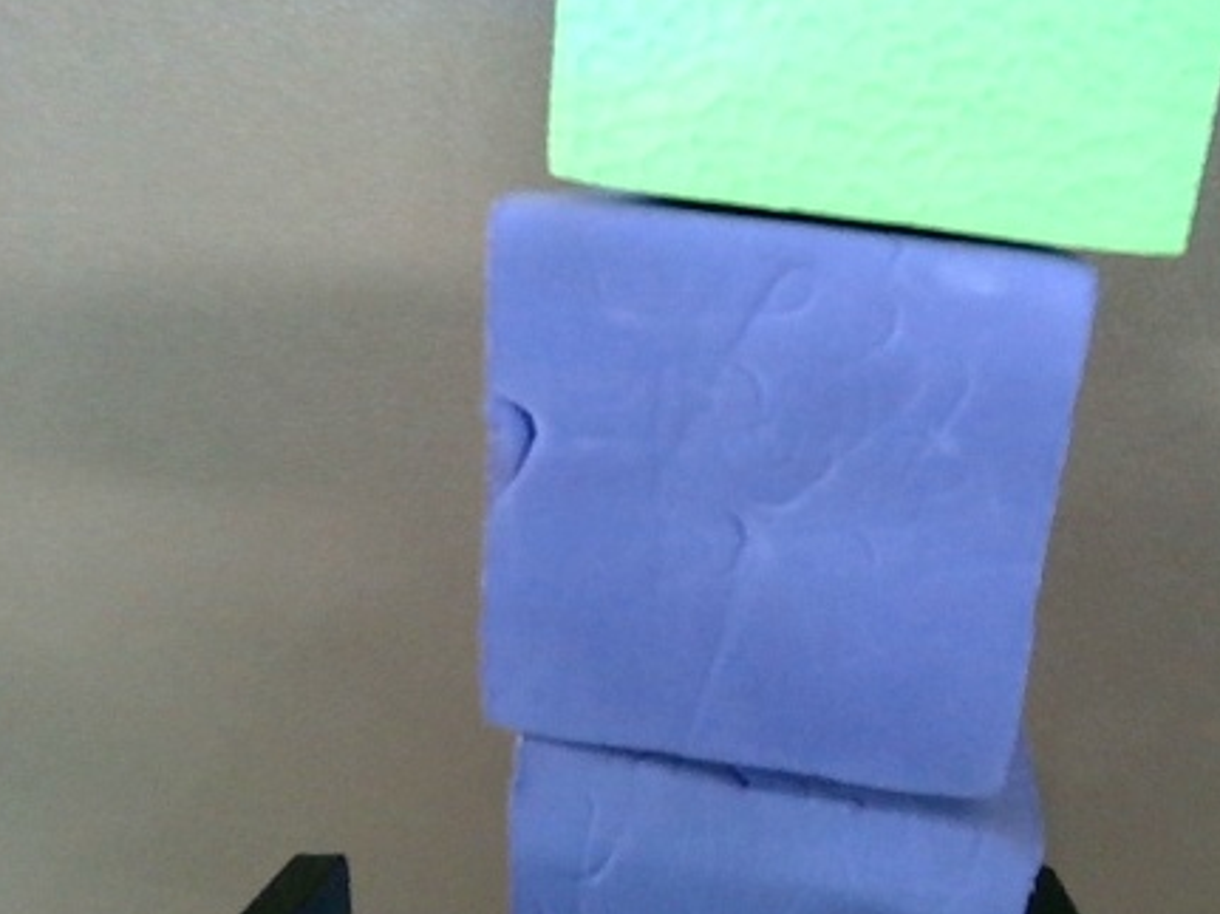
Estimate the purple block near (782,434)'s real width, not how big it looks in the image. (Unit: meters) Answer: Around 0.056 meters.
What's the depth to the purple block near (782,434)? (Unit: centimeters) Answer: Around 10.8 centimeters.
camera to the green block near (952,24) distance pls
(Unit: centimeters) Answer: Around 9.8 centimeters.
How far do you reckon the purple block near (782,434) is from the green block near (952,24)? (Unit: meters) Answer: Around 0.041 meters.
